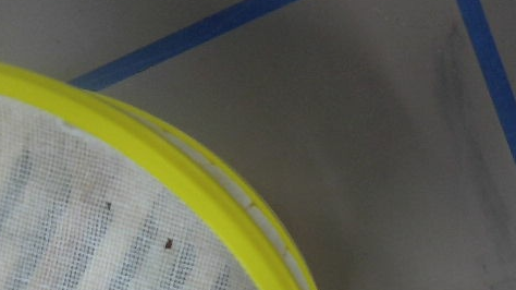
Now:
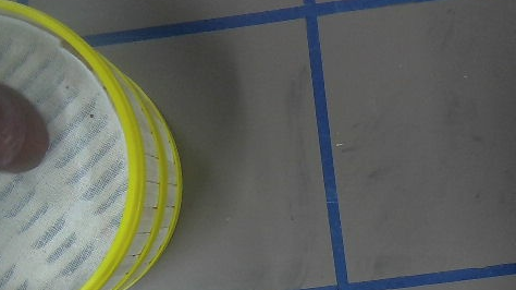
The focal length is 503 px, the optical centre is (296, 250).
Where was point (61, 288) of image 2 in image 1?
out of view
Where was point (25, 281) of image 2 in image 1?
out of view
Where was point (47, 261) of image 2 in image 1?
out of view
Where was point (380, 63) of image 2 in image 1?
out of view
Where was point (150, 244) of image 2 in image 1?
out of view
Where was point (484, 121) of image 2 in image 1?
out of view
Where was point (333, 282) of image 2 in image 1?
out of view
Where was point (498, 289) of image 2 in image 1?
out of view
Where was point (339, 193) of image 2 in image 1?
out of view
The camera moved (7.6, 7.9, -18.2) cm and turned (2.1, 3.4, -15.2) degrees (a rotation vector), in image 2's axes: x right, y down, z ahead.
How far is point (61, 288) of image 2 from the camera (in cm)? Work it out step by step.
Same point in image 1: out of view, so can't triangulate
Estimated depth ≈ 35.3 cm
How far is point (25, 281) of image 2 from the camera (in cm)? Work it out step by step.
Same point in image 1: out of view, so can't triangulate
Estimated depth ≈ 35.4 cm
